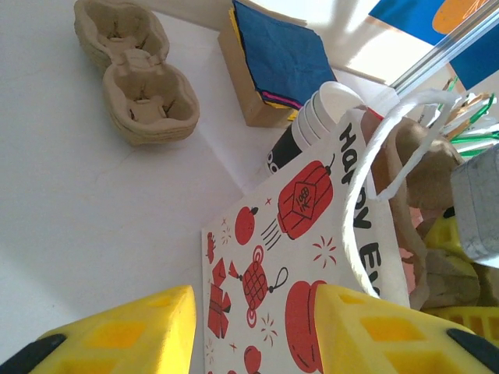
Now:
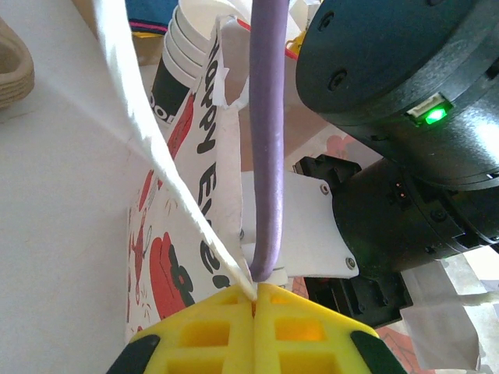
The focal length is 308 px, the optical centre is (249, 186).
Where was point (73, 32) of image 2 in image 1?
[223, 94]
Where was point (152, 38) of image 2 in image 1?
[283, 109]
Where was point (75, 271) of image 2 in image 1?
[180, 281]
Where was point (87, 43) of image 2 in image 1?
[231, 103]
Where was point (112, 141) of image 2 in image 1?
[231, 183]
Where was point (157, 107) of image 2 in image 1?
[272, 164]
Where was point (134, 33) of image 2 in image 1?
[271, 104]
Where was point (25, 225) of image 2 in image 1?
[157, 233]
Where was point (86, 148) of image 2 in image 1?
[212, 184]
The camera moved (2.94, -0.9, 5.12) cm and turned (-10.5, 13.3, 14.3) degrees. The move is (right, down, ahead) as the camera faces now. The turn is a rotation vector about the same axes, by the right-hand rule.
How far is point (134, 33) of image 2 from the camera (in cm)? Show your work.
Same point in image 1: (271, 104)
Lens distortion: small
Without the rotation = (271, 104) rotated by (10.5, -13.3, -14.3) degrees = (168, 44)
Disparity in x = 168 - 134 = 34 px
Pixels from centre = 168 - 249 = -81 px
Depth = (focal length · move right - pixels from centre · move ahead) / disparity = (308 · 2.94 - (-81) · 5.12) / 34 = (905.52 - (-414.72)) / 34 = 1320.24 / 34 = 38.8 cm
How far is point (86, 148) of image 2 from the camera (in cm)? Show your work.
Same point in image 1: (212, 184)
Lens distortion: small
Without the rotation = (212, 184) rotated by (10.5, -13.3, -14.3) degrees = (129, 145)
Disparity in x = 129 - 86 = 43 px
Pixels from centre = 129 - 249 = -120 px
Depth = (focal length · move right - pixels from centre · move ahead) / disparity = (308 · 2.94 - (-120) · 5.12) / 43 = (905.52 - (-614.4)) / 43 = 1519.92 / 43 = 35.3 cm
